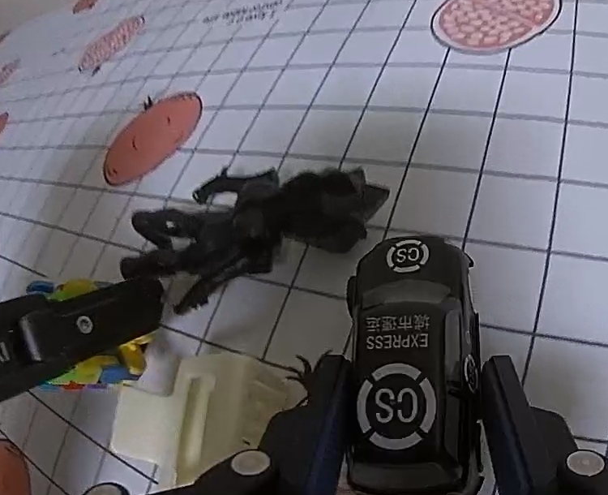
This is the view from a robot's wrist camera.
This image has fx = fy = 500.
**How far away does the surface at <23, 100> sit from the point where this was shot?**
0.425 meters.

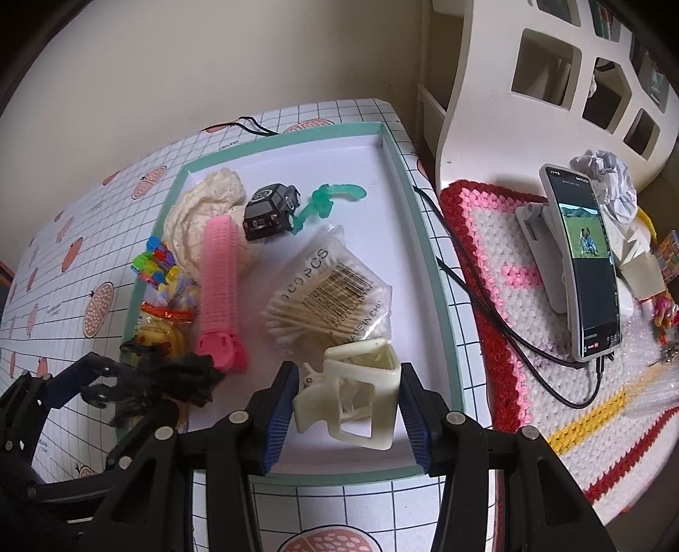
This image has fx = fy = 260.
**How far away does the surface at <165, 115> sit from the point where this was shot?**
0.326 meters.

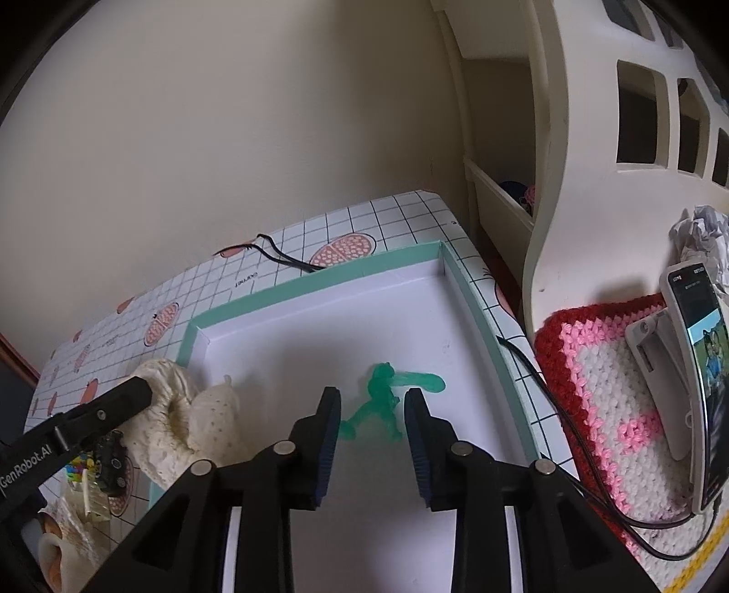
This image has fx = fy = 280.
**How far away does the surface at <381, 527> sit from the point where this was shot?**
0.115 meters.

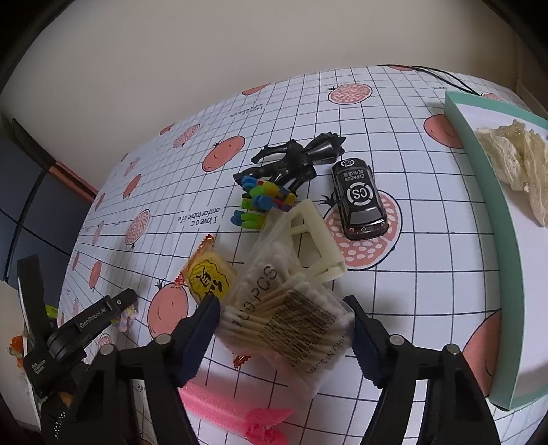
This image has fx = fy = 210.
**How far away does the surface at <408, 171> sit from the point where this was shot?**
0.149 meters.

